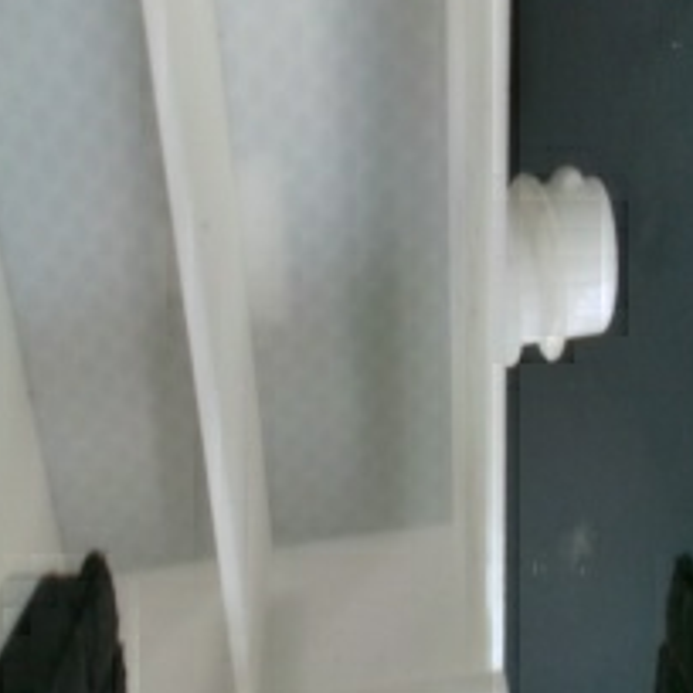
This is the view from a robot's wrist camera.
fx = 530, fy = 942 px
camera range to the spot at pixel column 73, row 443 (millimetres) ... 162
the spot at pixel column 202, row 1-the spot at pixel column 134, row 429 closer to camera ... spot at pixel column 202, row 1
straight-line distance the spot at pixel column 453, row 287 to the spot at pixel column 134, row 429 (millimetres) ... 97
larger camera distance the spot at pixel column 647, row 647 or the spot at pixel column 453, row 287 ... spot at pixel column 647, row 647
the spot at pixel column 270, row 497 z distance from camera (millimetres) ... 167
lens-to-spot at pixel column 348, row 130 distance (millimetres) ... 143
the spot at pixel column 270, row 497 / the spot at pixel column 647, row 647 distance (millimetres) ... 134
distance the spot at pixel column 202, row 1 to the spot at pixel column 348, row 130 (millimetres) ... 40
